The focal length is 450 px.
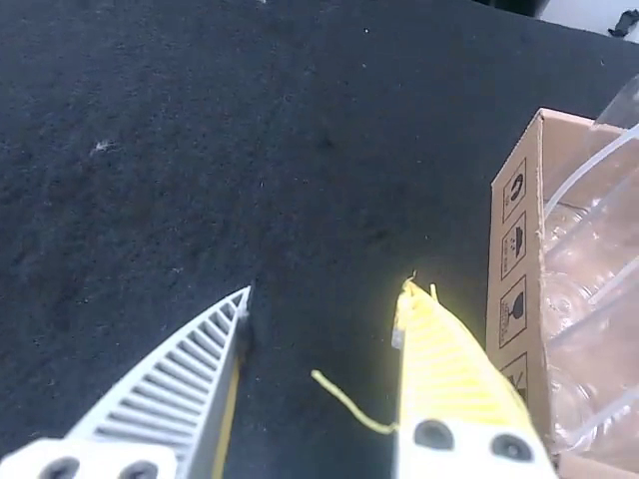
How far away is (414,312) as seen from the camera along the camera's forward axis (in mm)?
122

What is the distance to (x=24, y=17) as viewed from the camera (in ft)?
0.926

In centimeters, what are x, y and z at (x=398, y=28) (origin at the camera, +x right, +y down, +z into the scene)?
(6.5, -14.8, 32.8)

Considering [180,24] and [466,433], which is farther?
[180,24]

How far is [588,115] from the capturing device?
292mm

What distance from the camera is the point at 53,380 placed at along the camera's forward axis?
0.562ft

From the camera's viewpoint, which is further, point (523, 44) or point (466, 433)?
point (523, 44)

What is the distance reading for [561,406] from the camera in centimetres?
17.4

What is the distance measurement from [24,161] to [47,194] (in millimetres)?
25

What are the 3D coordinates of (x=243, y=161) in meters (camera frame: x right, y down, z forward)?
(-0.034, -0.039, 0.241)

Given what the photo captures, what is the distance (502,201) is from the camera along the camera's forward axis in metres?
0.226

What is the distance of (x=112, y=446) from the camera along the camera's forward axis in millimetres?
69

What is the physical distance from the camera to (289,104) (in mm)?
271

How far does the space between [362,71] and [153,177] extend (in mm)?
152

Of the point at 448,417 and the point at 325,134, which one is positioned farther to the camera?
the point at 325,134

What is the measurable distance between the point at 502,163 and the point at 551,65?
11.4cm

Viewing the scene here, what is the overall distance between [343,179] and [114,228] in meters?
0.116

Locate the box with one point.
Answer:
[518,249]
